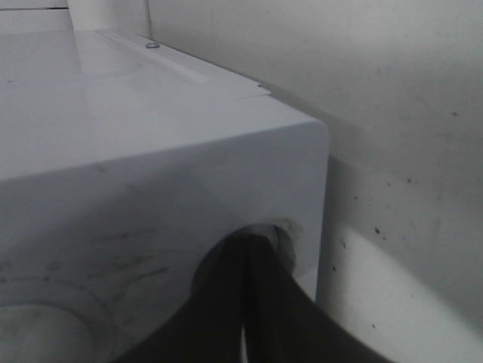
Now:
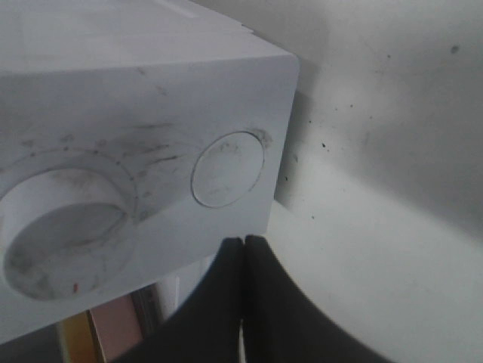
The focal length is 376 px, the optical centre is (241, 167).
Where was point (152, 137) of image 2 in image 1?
[127, 249]
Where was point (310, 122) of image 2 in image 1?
[356, 199]
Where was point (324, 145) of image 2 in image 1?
[378, 231]
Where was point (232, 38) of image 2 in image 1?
[241, 107]
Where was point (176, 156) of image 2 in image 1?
[167, 268]
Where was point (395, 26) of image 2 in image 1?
[460, 72]
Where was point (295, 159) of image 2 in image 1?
[342, 246]
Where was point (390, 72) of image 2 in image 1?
[460, 136]
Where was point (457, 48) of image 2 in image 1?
out of view
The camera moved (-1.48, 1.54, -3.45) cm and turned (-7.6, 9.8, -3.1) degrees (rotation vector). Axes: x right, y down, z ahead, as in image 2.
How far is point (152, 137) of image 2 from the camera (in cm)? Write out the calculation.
Match in image 1: (127, 249)
Lens distortion: small
Corrected for the turn = (127, 249) rotated by (7.6, -9.8, 3.1) degrees = (52, 193)
Disparity in x = 52 - 152 = -100 px
Pixels from centre = 52 - 241 = -189 px
Depth = (focal length * move right - pixels from centre * move ahead) / disparity = (376 * (-1.48) - (-189) * (-3.45)) / (-100) = (-556.48 - 652.05) / (-100) = -1208.53 / (-100) = 12.1 cm
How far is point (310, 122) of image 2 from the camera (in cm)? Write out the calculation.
Match in image 1: (356, 199)
Lens distortion: small
Corrected for the turn = (356, 199) rotated by (7.6, -9.8, 3.1) degrees = (288, 153)
Disparity in y = 153 - 122 = 31 px
Pixels from centre = 153 - 167 = -14 px
Depth = (focal length * move down - pixels from centre * move ahead) / disparity = (376 * 1.54 - (-14) * (-3.45)) / 31 = (579.04 - 48.3) / 31 = 530.74 / 31 = 17.1 cm
